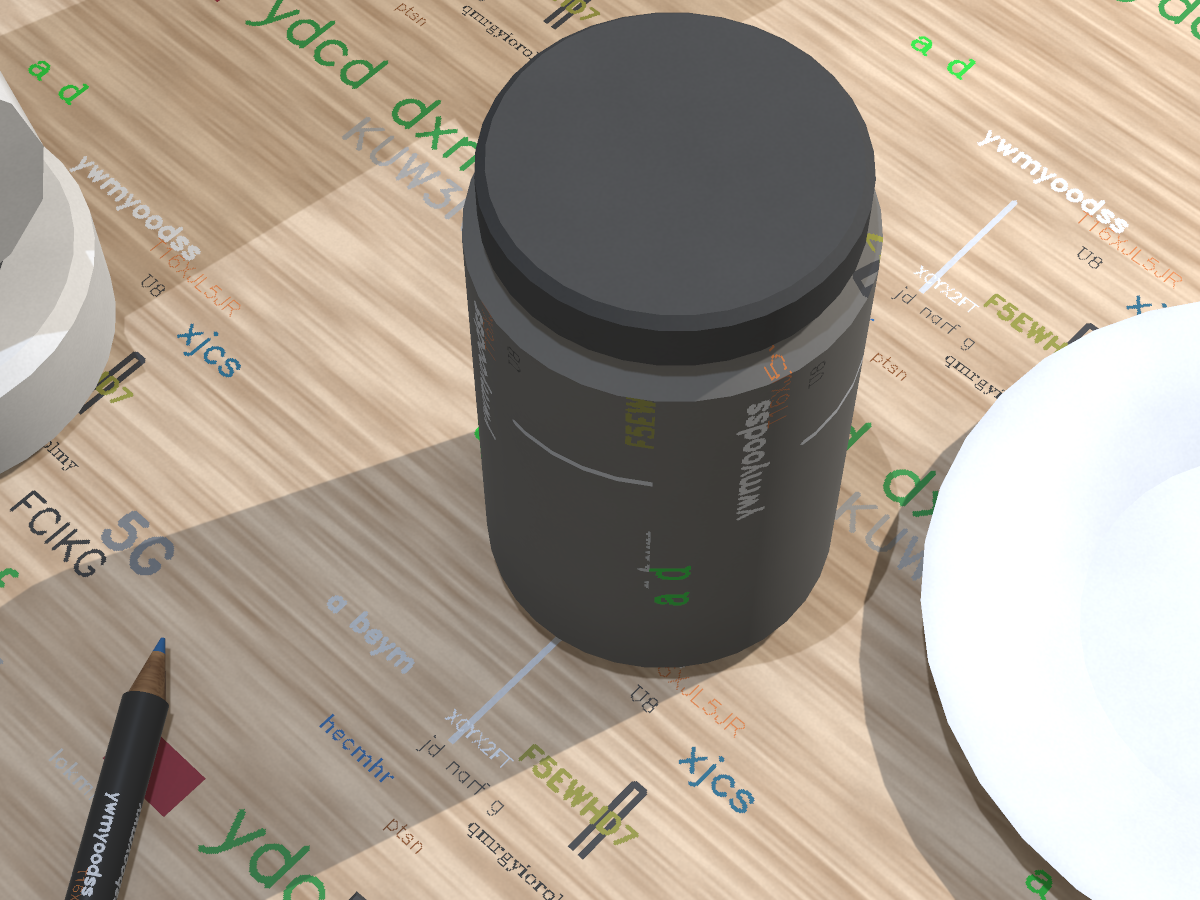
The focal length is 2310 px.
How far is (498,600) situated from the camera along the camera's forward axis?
525mm

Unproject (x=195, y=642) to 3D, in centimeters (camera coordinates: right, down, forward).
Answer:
(-9.1, 4.3, 51.9)

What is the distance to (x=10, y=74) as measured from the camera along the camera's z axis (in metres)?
0.60

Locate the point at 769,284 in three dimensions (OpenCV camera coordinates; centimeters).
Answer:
(3.0, -2.9, 40.4)

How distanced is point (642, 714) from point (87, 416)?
15.3cm

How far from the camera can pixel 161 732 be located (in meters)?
0.50

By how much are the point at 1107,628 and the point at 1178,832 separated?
51mm

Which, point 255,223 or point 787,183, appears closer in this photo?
point 787,183

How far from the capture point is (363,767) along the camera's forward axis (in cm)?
50.4

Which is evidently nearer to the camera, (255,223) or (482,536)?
(482,536)

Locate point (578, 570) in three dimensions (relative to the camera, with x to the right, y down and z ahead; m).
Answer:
(-0.004, 0.025, 0.480)

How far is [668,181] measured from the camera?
415 millimetres

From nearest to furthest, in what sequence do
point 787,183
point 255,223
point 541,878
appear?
point 787,183 < point 541,878 < point 255,223

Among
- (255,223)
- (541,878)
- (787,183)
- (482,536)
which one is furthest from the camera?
(255,223)

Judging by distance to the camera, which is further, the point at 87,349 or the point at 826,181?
the point at 87,349

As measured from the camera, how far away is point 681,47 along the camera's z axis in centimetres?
43.2

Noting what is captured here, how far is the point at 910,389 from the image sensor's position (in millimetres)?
554

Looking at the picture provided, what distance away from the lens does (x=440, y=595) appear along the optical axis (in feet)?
1.72

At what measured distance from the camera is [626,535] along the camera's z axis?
46.0cm

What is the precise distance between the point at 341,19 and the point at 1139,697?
27.4cm

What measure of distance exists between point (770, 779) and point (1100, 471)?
107mm

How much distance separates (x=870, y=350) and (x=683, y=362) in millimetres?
159

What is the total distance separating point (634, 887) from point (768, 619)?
2.56 inches
